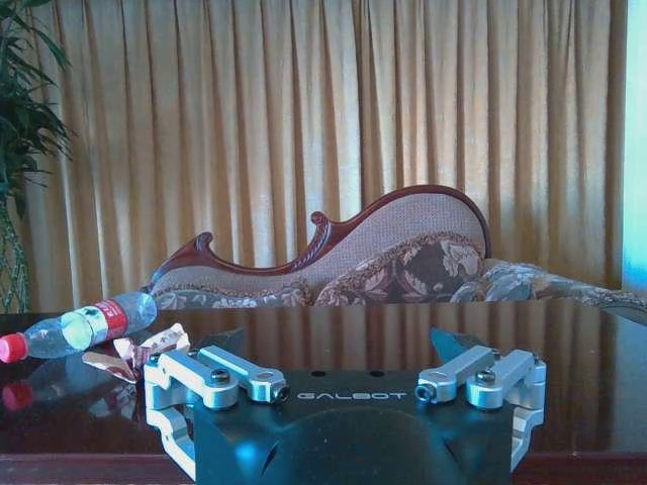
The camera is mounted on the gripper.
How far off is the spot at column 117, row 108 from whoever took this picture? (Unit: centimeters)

243.2 cm or so.

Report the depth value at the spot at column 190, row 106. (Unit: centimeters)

Close to 241.5 cm.

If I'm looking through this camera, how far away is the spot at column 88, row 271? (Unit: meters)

Its depth is about 2.515 m.

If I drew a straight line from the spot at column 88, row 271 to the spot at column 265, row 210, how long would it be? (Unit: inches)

Around 47.7 in, point to point.

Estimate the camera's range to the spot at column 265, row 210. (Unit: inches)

95.9 in.

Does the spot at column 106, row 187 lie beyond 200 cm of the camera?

Yes.

